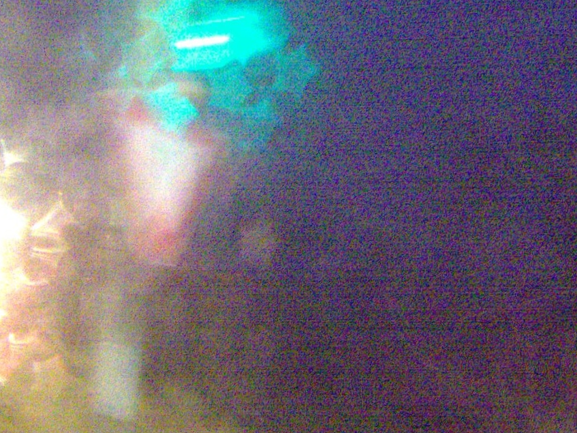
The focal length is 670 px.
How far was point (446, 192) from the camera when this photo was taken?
35.9 metres

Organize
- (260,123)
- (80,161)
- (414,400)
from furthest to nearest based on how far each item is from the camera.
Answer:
(414,400), (260,123), (80,161)

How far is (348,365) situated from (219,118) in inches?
935

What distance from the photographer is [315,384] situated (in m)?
25.1

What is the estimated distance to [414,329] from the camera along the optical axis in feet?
95.6

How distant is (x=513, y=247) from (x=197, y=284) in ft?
105

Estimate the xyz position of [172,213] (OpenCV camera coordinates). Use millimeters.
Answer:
(-589, -17, 3370)

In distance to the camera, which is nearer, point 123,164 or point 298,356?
point 123,164

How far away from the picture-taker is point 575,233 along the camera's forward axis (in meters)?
29.6

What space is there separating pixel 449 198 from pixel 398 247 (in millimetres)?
3496

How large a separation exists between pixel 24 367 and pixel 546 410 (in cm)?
1609

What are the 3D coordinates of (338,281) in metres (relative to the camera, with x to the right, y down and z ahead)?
(2.53, 3.30, 35.05)

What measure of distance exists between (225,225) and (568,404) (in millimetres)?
20101

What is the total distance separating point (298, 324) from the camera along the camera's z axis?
34.9 meters

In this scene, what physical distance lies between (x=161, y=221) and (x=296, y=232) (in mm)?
722

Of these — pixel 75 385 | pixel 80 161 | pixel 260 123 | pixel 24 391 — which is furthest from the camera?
pixel 75 385

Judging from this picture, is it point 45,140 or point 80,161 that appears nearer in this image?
point 80,161

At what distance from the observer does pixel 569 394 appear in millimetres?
19190

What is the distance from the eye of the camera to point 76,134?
124 inches

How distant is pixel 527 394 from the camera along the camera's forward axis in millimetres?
19837

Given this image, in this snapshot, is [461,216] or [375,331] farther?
[461,216]

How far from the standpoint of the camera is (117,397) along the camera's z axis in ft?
27.8

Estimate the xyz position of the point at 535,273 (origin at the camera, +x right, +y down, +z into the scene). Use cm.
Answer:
(1063, 242, 3002)
